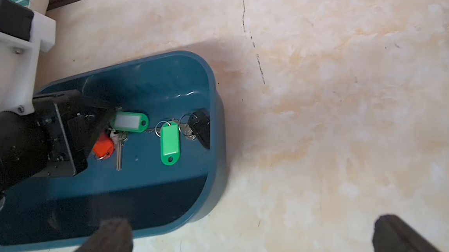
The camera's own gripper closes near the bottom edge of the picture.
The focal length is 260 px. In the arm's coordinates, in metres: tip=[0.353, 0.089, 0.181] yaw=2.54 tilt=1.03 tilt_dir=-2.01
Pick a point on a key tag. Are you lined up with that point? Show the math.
Key tag: pixel (170, 131)
Spot straight below the gripper: (297, 251)
Offset right in the image ~ -0.138 m
Offset up in the image ~ 0.114 m
Image right, in the arm's axes = (cos(yaw), sin(yaw)) = (cos(2.54), sin(2.54)) = (-0.824, 0.566)
Image up, in the arm's axes = (-sin(yaw), cos(yaw)) = (-0.566, -0.824)
Move = offset right * image right + offset up * image up = -0.138 * (-0.824, 0.566) + 0.114 * (-0.566, -0.824) = (0.049, -0.172) m
New position = tip + move = (0.353, 0.089) + (0.049, -0.172) = (0.402, -0.083) m
Distance to move = sqrt(0.049**2 + (-0.172)**2) = 0.179 m
Lined up (within 0.02 m)? 0.179 >= 0.02, so no
